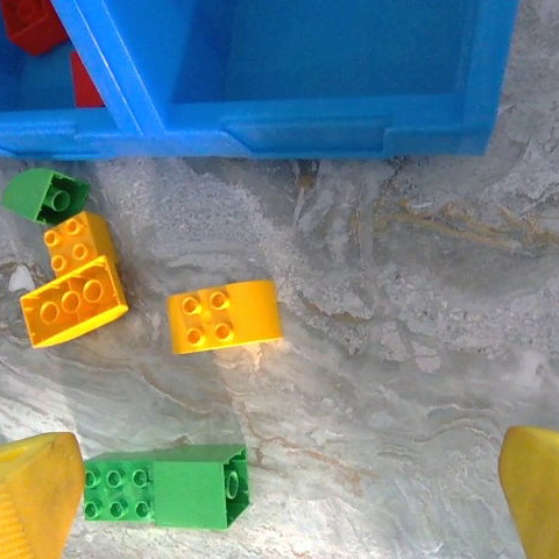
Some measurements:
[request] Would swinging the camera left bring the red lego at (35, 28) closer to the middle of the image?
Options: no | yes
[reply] yes
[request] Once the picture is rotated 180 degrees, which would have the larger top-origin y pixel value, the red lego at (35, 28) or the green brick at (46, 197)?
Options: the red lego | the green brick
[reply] the red lego
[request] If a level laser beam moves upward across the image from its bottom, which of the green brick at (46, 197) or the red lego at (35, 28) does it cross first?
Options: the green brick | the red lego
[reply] the green brick
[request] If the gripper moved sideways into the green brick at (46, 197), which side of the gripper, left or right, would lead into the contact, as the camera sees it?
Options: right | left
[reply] left
